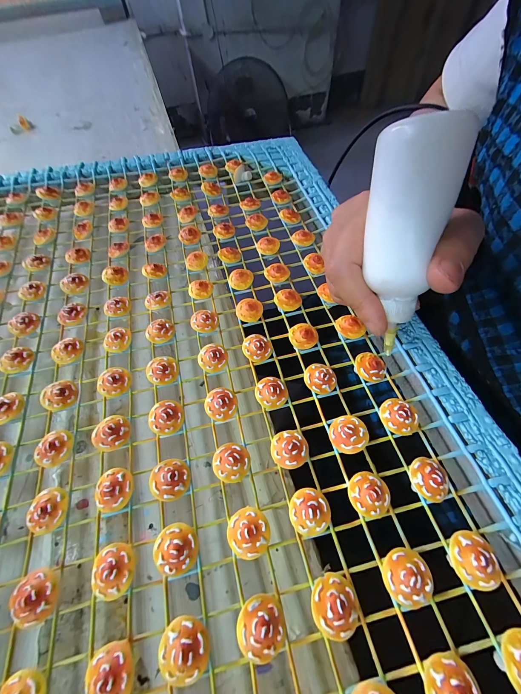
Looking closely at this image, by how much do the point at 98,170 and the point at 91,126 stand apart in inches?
10.51

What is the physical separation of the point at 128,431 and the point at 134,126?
1.687 feet

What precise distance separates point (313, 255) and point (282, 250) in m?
0.031

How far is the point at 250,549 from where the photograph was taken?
0.401 feet

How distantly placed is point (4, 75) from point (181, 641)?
1212 millimetres

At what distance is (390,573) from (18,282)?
0.324m

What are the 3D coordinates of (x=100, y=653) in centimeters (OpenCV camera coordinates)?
(-6.4, 12.2, 10.8)

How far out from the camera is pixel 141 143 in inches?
16.38

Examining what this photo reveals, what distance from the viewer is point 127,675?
0.337 ft

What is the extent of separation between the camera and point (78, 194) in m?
0.275

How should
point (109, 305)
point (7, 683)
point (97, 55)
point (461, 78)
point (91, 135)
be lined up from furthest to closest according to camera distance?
point (97, 55)
point (91, 135)
point (461, 78)
point (109, 305)
point (7, 683)

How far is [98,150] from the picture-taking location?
1.357 feet

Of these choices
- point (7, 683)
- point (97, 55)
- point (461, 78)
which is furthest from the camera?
point (97, 55)

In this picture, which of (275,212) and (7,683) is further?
(275,212)

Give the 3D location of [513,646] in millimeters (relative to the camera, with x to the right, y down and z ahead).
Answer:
(95, 113, 101)

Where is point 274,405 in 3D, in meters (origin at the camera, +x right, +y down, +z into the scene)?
(0.008, 0.034, 0.160)

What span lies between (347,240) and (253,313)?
0.081m

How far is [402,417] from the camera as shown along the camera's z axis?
14.5cm

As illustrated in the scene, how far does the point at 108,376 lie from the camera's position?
169mm

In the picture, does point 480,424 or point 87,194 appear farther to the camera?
point 87,194

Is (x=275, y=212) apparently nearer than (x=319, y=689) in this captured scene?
No

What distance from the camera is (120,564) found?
4.74 inches

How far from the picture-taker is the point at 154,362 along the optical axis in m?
0.175
